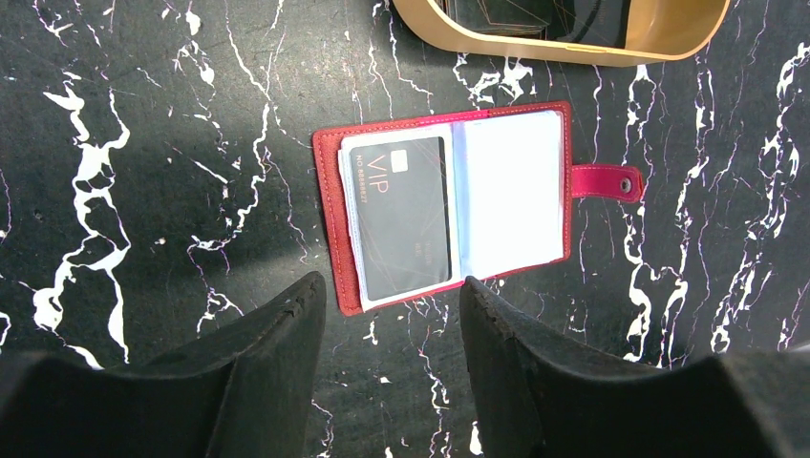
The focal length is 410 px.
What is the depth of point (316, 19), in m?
0.197
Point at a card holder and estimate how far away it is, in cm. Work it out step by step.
Location: (481, 185)
Edges: (468, 111), (495, 275)
Apparent span = sqrt((495 - 468)^2 + (275 - 111)^2) = 166 px
Physical span: about 10.0 cm
Distance = focal length * physical span / apparent span = 410 * 10.0 / 166 = 24.7 cm
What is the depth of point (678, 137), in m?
0.295
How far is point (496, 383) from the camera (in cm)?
9.3
